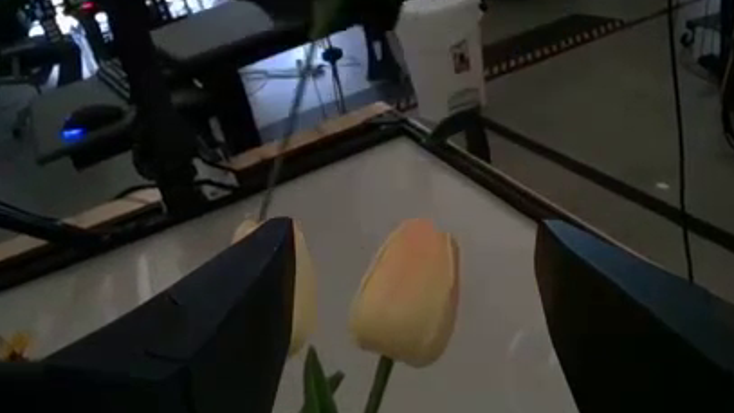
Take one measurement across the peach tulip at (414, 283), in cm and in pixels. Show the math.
Real size ≈ 4.3 cm
Endpoints: (389, 356), (434, 228)
Size in the image = sqrt((434 - 389)^2 + (356 - 228)^2) = 136 px
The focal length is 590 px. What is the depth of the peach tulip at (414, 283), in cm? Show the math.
Distance from the camera = focal length * real size / size in the image = 590 * 4.3 / 136 = 18.7 cm
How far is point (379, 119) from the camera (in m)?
1.014
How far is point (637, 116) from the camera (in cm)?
267.0
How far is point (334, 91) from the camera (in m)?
3.542
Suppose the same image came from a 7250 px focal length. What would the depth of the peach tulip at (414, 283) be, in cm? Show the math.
Distance from the camera = focal length * real size / size in the image = 7250 * 4.3 / 136 = 229.2 cm
